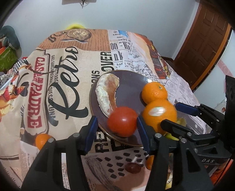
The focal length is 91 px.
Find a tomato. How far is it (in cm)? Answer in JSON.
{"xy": [122, 121], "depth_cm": 11.3}
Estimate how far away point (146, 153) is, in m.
0.139
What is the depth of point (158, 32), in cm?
119.3
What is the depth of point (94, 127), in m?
0.097
